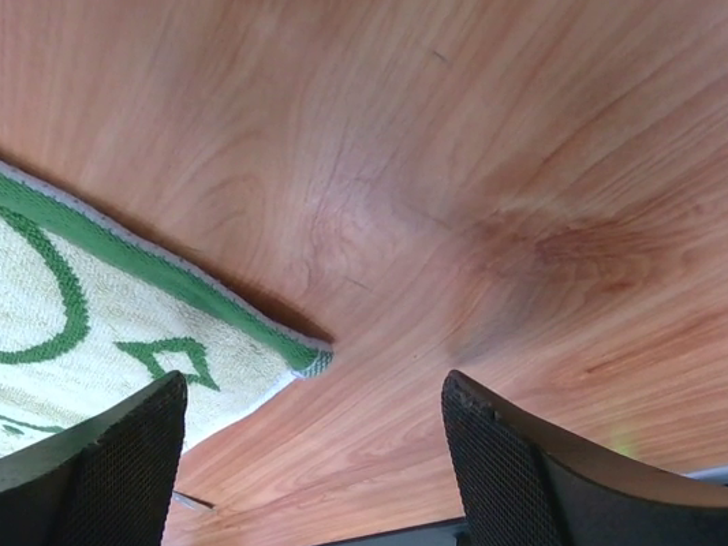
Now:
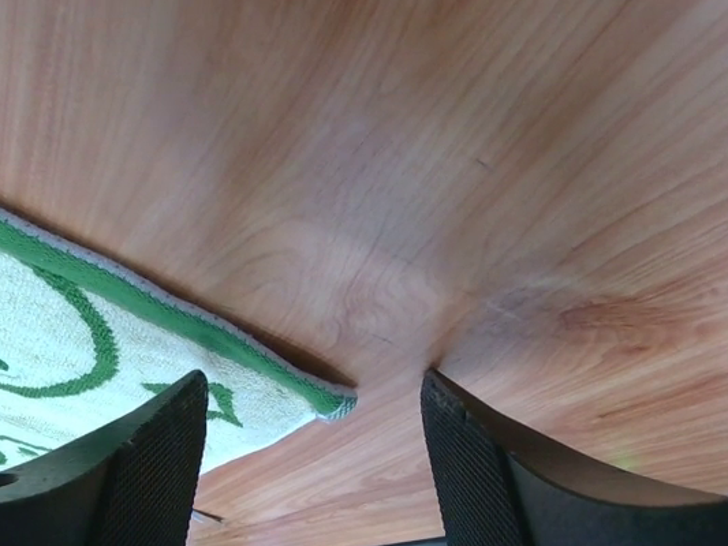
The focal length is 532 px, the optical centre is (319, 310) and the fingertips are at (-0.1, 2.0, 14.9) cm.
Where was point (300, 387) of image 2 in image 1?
[273, 340]
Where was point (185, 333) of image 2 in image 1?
[151, 279]
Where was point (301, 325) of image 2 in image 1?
[269, 267]
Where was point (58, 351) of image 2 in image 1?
[27, 307]
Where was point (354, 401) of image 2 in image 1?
[330, 356]
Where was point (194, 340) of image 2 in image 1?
[161, 287]
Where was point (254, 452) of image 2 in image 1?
[236, 423]
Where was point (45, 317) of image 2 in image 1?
[10, 265]
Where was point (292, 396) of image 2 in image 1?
[267, 352]
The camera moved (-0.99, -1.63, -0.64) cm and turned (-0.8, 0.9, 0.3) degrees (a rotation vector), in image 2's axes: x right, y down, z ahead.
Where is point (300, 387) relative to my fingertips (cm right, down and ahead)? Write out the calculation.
Match in image 1: (273, 340)
Lens distortion: small
With the camera's turn undone = (273, 340) rotated by (0.8, -0.9, -0.3) degrees = (265, 333)
Parallax in y = 333 - 387 = -54 px
Pixels from centre = 333 - 310 = 23 px
Depth = (focal length × move down - pixels from centre × move ahead) / parallax = (532 × (-1.63) - 23 × (-0.64)) / (-54) = (-867.16 - (-14.72)) / (-54) = -852.44 / (-54) = 15.8 cm
Right of the camera = (x - centre x) × depth / focal length = (300 - 319) × 15.8 / 532 = -0.6 cm
Down from the camera = (y - centre y) × depth / focal length = (387 - 310) × 15.8 / 532 = 2.3 cm
From the fingertips = (right, down, depth) - fingertips = (-0.6, 2.3, 15.8) - (-0.1, 2.0, 14.9) = (-0.5, 0.3, 0.9) cm
Would closing now pinch that exact spot? yes
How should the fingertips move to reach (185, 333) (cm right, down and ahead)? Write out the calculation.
Match in image 1: (151, 279)
Lens distortion: small
With the camera's turn undone = (151, 279) rotated by (0.8, -0.9, -0.3) degrees = (141, 272)
Parallax in y = 272 - 333 = -61 px
Pixels from centre = 272 - 310 = -38 px
Depth = (focal length × move down - pixels from centre × move ahead) / parallax = (532 × (-1.63) - (-38) × (-0.64)) / (-61) = (-867.16 - 24.32) / (-61) = -891.48 / (-61) = 14.6 cm
Right of the camera = (x - centre x) × depth / focal length = (185 - 319) × 14.6 / 532 = -3.7 cm
Down from the camera = (y - centre y) × depth / focal length = (333 - 310) × 14.6 / 532 = 0.6 cm
From the fingertips = (right, down, depth) - fingertips = (-3.7, 0.6, 14.6) - (-0.1, 2.0, 14.9) = (-3.6, -1.4, -0.3) cm
Would closing now pinch that exact spot? maybe
